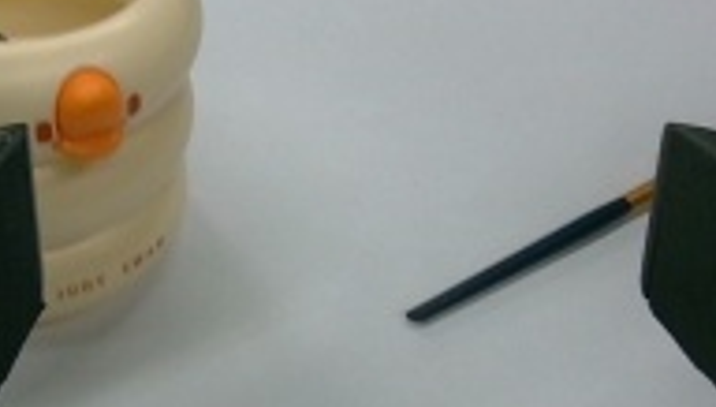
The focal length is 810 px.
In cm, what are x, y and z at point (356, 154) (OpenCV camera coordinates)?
(-0.1, -2.0, 32.2)

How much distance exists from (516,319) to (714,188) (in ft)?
0.633

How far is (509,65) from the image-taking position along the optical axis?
389 mm

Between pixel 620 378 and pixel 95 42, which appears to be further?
pixel 620 378

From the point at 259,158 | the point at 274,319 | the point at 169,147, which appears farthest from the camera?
the point at 259,158

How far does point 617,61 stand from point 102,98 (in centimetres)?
30.1

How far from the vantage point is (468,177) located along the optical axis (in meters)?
0.327

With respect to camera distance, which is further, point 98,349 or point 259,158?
point 259,158

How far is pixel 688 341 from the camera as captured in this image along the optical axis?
9.9 cm

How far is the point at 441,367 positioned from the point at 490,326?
0.025 m

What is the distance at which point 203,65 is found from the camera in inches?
13.44

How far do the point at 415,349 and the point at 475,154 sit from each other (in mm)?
104

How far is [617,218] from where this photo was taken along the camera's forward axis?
1.050 ft

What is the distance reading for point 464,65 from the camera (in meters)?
0.382

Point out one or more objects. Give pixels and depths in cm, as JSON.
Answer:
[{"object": "pot", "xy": [31, 95], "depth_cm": 17.2}]

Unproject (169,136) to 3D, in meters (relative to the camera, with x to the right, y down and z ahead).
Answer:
(-0.053, -0.019, 0.223)

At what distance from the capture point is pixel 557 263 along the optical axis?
30.3 cm

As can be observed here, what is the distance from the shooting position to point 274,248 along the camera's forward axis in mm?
279
